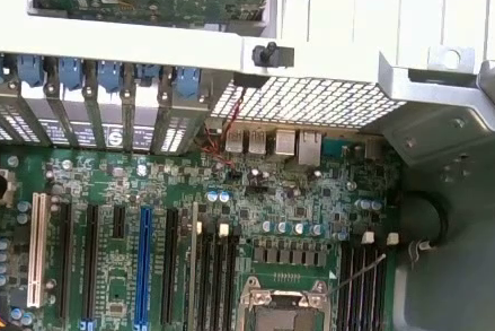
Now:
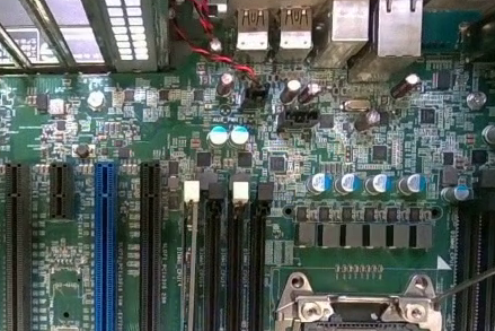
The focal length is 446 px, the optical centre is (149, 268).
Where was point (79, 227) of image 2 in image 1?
[127, 243]
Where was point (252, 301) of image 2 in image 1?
[226, 291]
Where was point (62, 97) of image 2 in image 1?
[121, 166]
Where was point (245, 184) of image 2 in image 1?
[226, 225]
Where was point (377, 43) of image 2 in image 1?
[298, 156]
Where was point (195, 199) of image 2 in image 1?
[198, 232]
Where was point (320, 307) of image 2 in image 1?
[264, 297]
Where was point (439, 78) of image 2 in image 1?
[333, 172]
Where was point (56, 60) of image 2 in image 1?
[121, 144]
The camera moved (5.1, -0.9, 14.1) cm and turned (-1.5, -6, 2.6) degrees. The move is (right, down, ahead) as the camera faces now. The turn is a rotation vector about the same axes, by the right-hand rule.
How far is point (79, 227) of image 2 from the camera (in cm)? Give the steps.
In image 1: (127, 243)
Lens distortion: small
Corrected for the turn = (127, 243) rotated by (1.5, 6, -2.6) degrees = (172, 231)
Parallax in x = 172 - 79 = 93 px
Pixels from centre = 172 - 149 = 23 px
Depth = (focal length × move right - pixels from centre × move ahead) / parallax = (446 × 5.1 - 23 × 14.1) / 93 = (2274.6 - 324.3) / 93 = 1950.3 / 93 = 21.0 cm
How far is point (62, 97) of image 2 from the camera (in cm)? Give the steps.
In image 1: (121, 166)
Lens distortion: small
Corrected for the turn = (121, 166) rotated by (1.5, 6, -2.6) degrees = (163, 154)
Parallax in x = 163 - 62 = 101 px
Pixels from centre = 163 - 149 = 14 px
Depth = (focal length × move right - pixels from centre × move ahead) / parallax = (446 × 5.1 - 14 × 14.1) / 101 = (2274.6 - 197.4) / 101 = 2077.2 / 101 = 20.6 cm
